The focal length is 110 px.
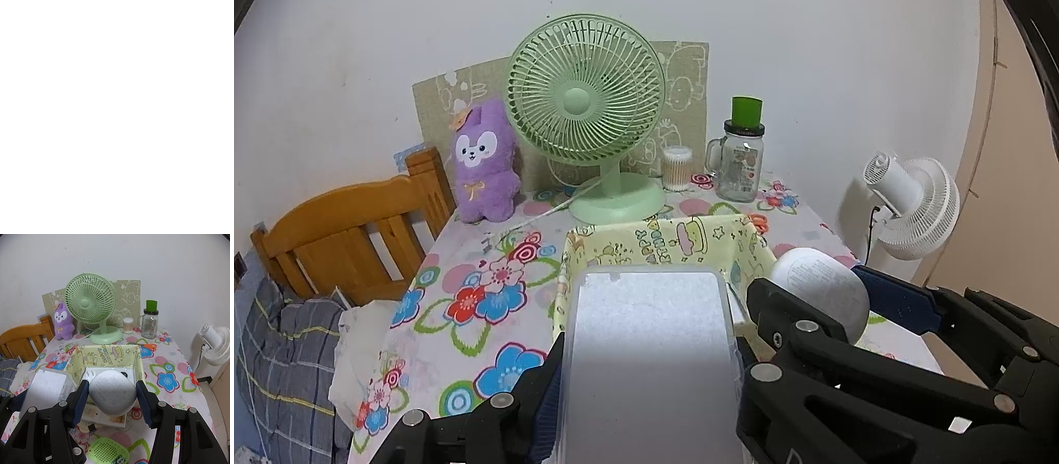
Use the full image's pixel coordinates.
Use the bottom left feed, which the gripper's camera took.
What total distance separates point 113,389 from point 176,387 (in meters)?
0.285

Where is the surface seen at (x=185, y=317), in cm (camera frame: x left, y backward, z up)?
(-46.3, -58.9, 21.4)

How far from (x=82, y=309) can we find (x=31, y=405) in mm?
369

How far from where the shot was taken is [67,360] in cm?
43.9

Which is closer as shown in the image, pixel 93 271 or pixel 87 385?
pixel 87 385

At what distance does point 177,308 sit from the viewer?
1.849 ft

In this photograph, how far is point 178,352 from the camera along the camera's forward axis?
0.432 metres

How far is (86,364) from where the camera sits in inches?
14.46

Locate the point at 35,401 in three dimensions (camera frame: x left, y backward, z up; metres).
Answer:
(0.090, -0.088, -0.058)

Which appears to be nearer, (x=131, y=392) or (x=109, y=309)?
(x=131, y=392)

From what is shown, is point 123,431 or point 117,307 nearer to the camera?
point 123,431

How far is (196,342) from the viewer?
0.689 m

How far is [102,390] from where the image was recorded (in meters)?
0.105

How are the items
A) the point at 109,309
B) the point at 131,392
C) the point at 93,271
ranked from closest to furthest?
the point at 131,392
the point at 109,309
the point at 93,271

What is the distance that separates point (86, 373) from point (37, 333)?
1.857 feet

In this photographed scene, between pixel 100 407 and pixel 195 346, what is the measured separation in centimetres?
91.0

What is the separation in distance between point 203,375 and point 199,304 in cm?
91.7

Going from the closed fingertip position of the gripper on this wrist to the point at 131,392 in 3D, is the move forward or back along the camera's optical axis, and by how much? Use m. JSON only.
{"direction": "back", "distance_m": 0.025}

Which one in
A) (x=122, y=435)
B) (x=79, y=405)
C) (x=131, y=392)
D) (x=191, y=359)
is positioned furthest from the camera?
(x=191, y=359)

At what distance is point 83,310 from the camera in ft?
1.268

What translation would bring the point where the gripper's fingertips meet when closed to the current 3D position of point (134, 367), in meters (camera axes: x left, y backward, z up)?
(-0.063, -0.214, -0.014)

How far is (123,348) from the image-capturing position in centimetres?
32.6

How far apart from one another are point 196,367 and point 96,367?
728 millimetres

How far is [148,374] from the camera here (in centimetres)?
34.6

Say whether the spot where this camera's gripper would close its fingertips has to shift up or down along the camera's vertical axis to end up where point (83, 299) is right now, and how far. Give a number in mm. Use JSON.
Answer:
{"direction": "up", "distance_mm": 223}

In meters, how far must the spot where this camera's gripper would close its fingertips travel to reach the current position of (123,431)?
0.173

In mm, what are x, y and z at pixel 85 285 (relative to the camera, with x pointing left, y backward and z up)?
(101, -329, 227)
